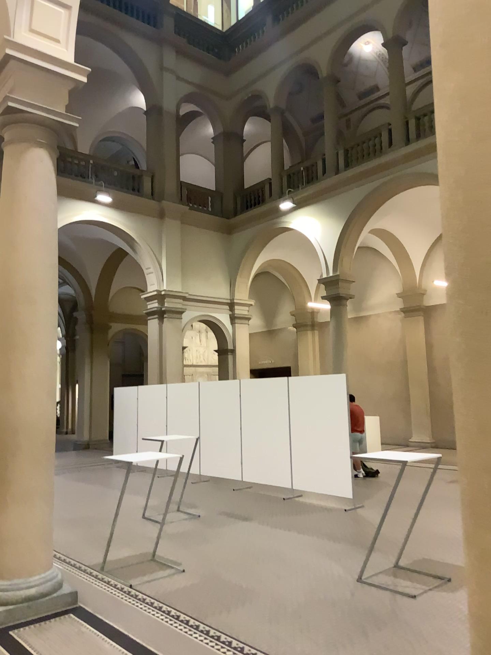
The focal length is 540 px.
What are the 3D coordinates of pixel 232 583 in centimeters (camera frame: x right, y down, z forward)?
(-10, 226, 468)

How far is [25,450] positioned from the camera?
175 inches

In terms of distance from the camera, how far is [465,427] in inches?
57.4

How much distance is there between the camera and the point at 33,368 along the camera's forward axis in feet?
15.0

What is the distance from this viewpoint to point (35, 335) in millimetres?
4621

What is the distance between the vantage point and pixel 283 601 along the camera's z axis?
434 cm

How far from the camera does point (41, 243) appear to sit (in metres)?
4.80

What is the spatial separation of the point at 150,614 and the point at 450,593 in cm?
239

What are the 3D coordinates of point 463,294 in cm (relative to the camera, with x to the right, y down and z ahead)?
(60, -7, 148)

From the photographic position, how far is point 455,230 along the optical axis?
60.9 inches

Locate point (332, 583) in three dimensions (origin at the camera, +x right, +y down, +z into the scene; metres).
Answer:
(0.76, 2.27, 4.69)

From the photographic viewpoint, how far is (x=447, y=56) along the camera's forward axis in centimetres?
160

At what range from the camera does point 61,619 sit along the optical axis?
13.3 feet

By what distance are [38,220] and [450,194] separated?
4.07 meters

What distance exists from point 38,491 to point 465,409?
13.1 feet
